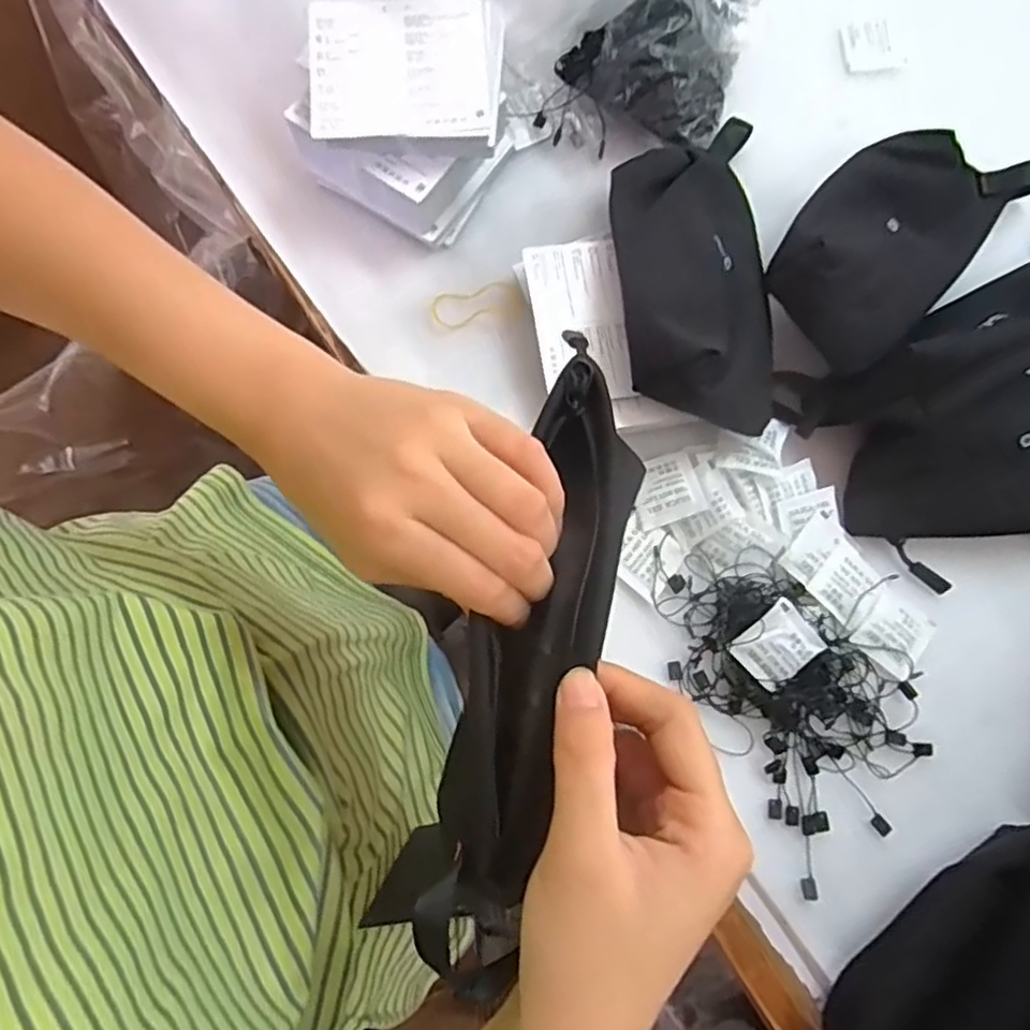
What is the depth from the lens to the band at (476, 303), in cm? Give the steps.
Edge pixels: (429, 316), (523, 297)
Actual size parallel to the image plane: about 6.0 cm
Apparent size = sqrt((523 - 429)^2 + (316 - 297)^2) = 96 px
Focal length: about 690 px
Depth = focal length * actual size / apparent size = 690 * 6.0 / 96 = 43.1 cm
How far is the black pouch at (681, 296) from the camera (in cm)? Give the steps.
Edge pixels: (725, 122), (757, 436)
Actual size parallel to the image plane: about 18.3 cm
Apparent size = sqrt((757 - 725)^2 + (436 - 122)^2) = 316 px
Depth = focal length * actual size / apparent size = 690 * 18.3 / 316 = 40.0 cm
